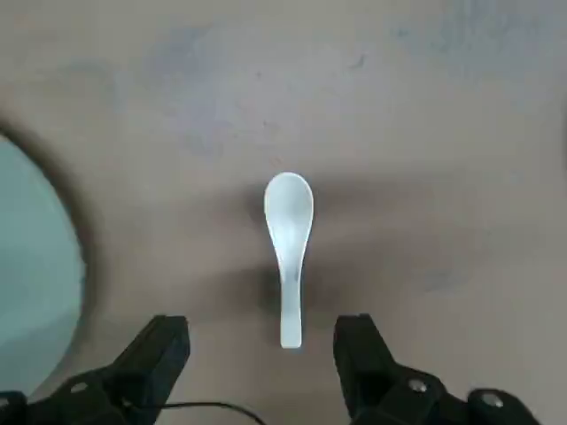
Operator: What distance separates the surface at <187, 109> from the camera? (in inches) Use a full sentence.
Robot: The distance from the camera to the surface at <187, 109> is 9.9 in.
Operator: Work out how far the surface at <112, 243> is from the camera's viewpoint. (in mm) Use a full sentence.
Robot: From where the picture was taken, the surface at <112, 243> is about 271 mm away.
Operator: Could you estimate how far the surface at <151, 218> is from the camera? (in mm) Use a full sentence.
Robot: Measured from the camera, the surface at <151, 218> is 267 mm away.
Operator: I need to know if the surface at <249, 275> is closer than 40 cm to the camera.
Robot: Yes
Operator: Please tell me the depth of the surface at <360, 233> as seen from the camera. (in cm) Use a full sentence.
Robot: Along the camera's viewing axis, the surface at <360, 233> is 26.9 cm out.
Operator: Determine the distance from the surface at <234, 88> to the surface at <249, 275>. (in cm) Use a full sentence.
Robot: A straight line from the surface at <234, 88> to the surface at <249, 275> would be 14.4 cm long.
